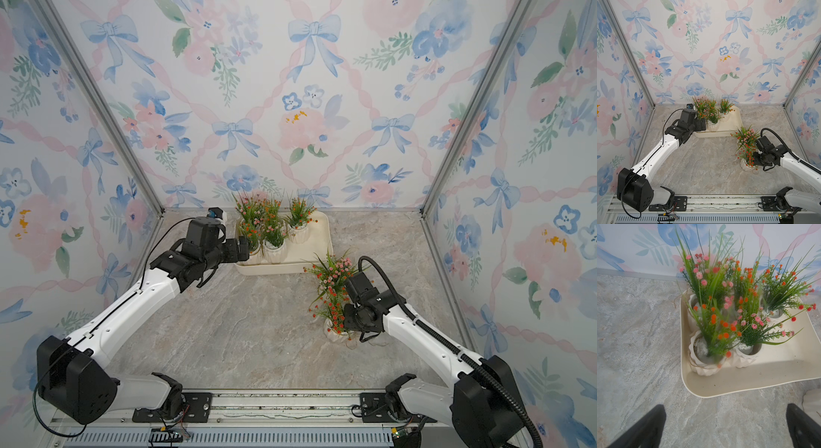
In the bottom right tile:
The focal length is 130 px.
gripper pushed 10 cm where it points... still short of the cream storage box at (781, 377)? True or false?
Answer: true
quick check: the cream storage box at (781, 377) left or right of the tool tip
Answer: right
